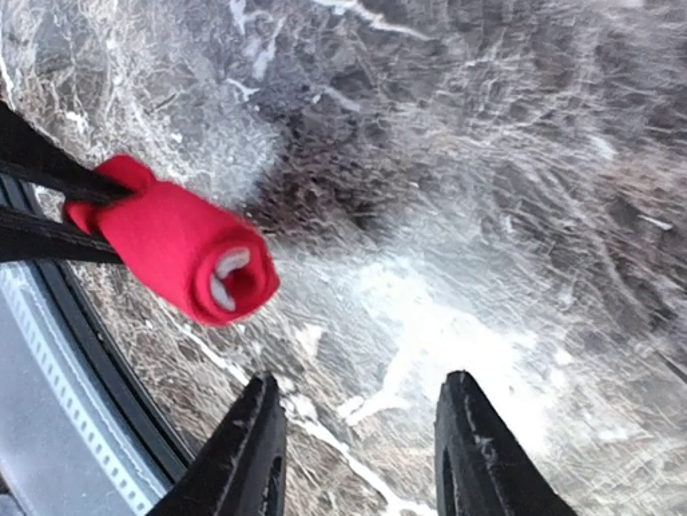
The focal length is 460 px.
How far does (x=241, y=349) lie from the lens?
20.8 cm

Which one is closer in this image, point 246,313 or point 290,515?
point 246,313

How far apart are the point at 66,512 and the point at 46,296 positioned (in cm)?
27.4

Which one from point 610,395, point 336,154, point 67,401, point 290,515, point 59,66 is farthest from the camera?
point 67,401

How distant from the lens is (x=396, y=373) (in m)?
0.173

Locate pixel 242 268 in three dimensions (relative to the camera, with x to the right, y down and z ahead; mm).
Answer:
(-26, 3, 118)

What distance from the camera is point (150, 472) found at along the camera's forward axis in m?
0.273

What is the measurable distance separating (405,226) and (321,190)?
0.036 meters

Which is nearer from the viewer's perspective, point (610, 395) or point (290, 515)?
point (610, 395)

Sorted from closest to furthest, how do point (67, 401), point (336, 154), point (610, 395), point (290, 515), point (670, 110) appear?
1. point (670, 110)
2. point (610, 395)
3. point (336, 154)
4. point (290, 515)
5. point (67, 401)

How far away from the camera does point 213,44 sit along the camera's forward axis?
0.186 metres

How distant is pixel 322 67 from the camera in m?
0.163

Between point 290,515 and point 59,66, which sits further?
point 59,66

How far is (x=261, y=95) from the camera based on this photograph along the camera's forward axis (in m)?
0.178

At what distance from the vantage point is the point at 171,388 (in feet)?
0.792

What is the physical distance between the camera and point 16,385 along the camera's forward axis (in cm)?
37.0

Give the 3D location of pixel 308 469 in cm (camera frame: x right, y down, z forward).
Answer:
(-1.7, 10.2, 20.5)

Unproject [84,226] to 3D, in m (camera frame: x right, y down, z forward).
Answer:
(-0.078, -0.009, 0.122)

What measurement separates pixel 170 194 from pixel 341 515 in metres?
0.173

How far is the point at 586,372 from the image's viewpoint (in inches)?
5.47

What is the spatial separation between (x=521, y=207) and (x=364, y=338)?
0.078 meters

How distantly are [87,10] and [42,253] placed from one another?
21.5cm

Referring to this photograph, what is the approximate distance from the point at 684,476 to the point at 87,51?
0.370 m
